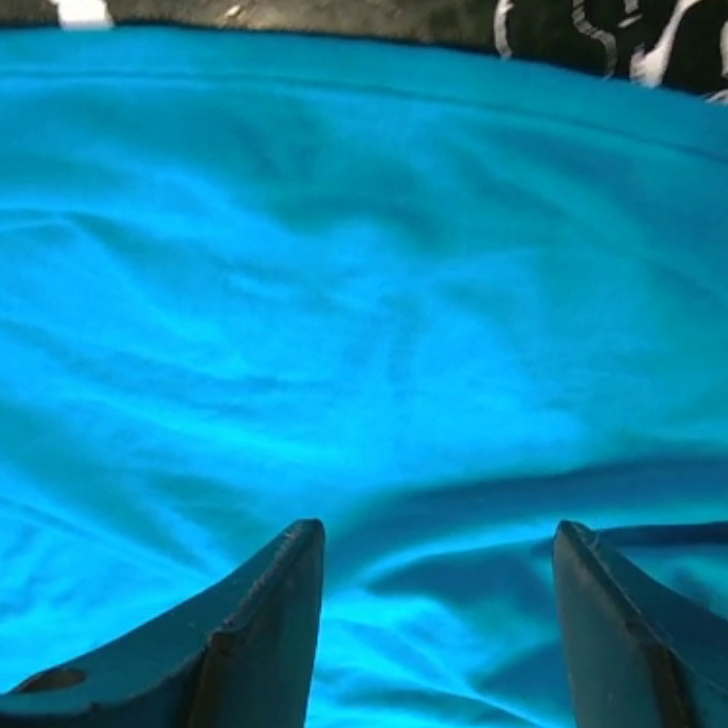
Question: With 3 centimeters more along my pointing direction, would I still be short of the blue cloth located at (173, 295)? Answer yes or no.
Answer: Yes.

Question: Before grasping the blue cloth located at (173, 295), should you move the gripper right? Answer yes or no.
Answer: No.

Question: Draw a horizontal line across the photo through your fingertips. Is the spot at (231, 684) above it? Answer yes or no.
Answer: No.

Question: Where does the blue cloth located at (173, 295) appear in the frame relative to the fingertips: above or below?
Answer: Above.

